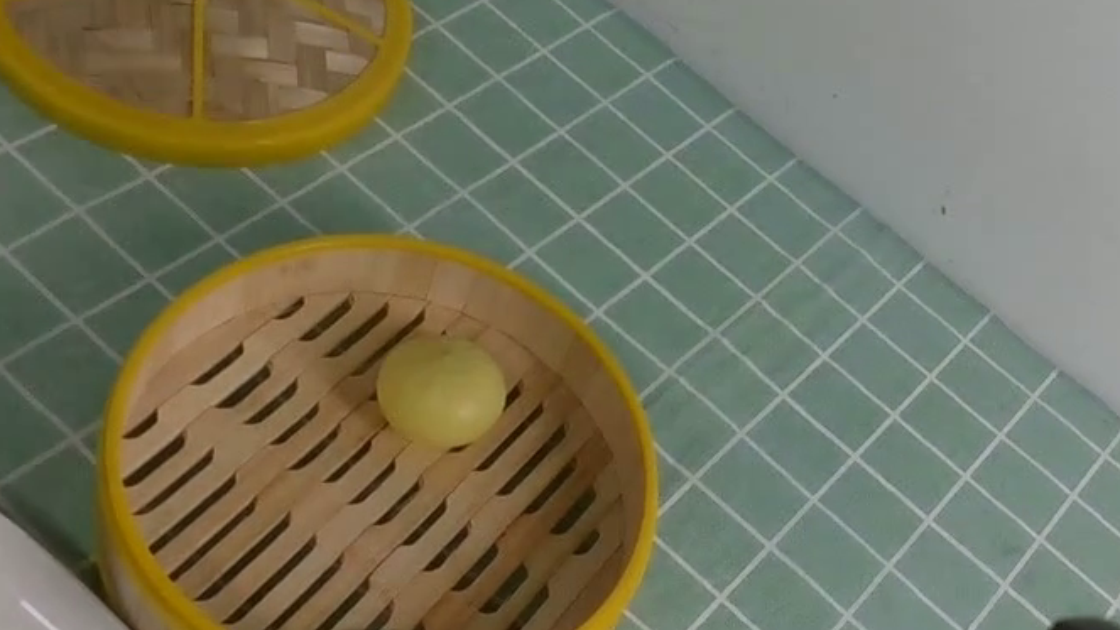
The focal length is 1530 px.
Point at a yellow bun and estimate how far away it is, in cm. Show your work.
Location: (438, 385)
Edges: (377, 392), (505, 392)
Apparent size = 505 - 377 = 128 px
Real size ~ 5.4 cm
Distance from the camera = focal length * real size / apparent size = 1530 * 5.4 / 128 = 64.5 cm
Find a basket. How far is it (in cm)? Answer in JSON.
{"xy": [303, 529], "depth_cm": 62.8}
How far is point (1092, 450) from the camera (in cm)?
84.6
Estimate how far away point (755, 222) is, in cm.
87.5
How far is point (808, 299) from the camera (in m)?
0.85
